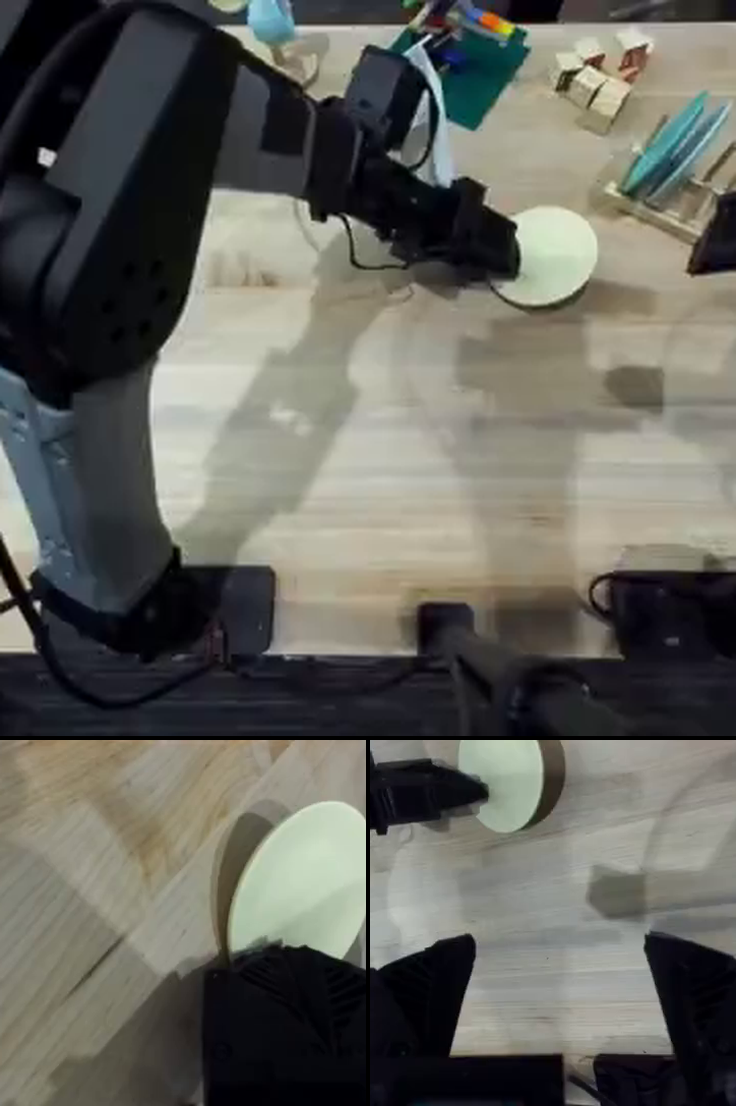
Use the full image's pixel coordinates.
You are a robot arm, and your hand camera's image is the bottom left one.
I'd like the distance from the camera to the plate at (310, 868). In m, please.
0.192 m.
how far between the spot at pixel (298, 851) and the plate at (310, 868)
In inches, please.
0.5 in.
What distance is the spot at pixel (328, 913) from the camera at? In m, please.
0.205 m.
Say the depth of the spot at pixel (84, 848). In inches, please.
4.8 in.
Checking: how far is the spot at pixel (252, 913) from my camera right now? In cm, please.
18.8 cm.
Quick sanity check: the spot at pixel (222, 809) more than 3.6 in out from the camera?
Yes.
